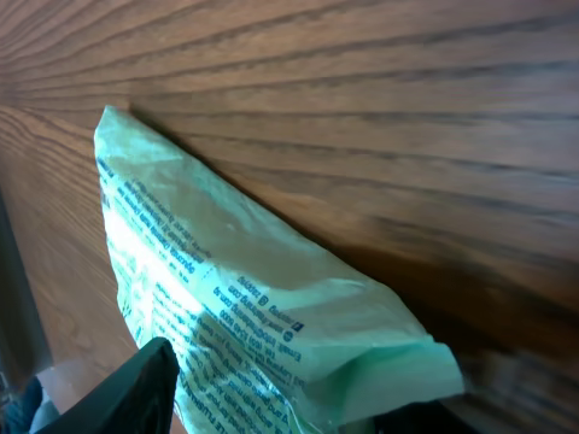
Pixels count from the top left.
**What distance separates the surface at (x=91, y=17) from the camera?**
13.8cm

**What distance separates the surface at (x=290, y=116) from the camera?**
9.1cm

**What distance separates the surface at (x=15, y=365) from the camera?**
38.3cm

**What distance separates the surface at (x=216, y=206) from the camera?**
10.7cm

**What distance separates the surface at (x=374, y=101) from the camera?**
7.6cm

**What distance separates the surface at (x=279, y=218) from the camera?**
10.2cm

